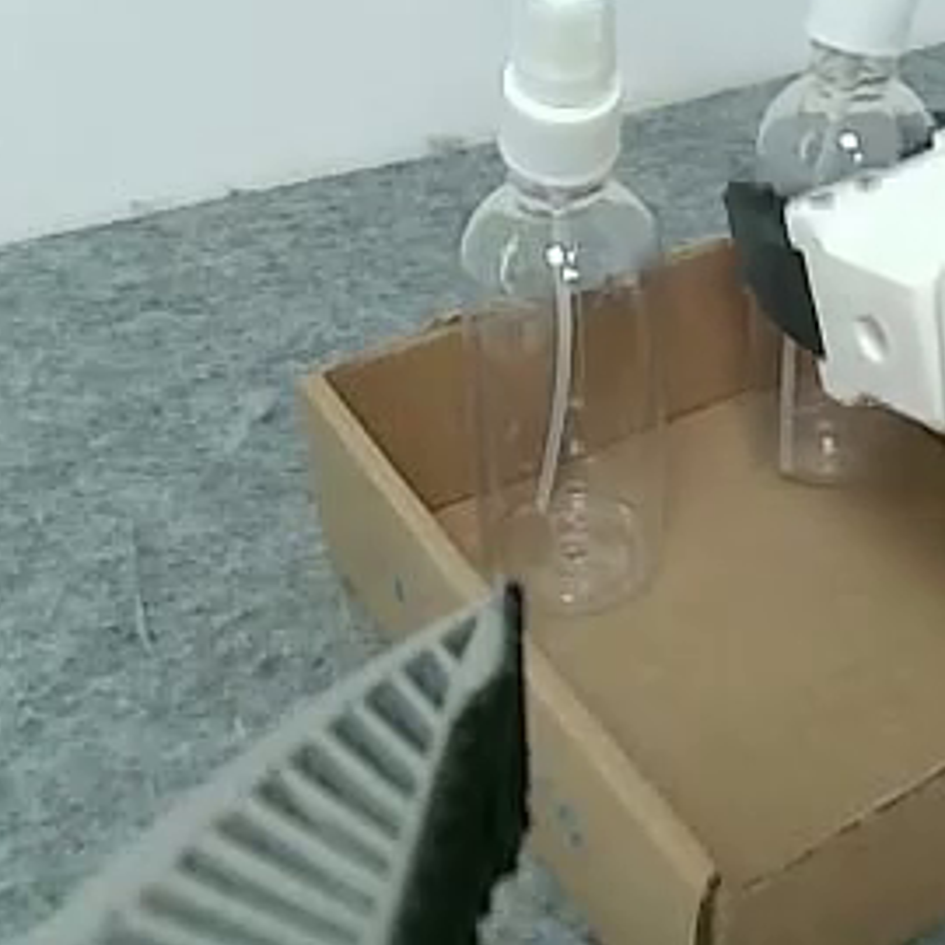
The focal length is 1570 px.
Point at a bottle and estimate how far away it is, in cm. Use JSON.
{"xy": [565, 246], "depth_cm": 29.9}
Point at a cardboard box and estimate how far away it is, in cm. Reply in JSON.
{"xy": [806, 750], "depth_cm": 31.8}
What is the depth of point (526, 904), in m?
0.29
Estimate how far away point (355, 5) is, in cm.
47.0
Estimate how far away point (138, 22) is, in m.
0.44
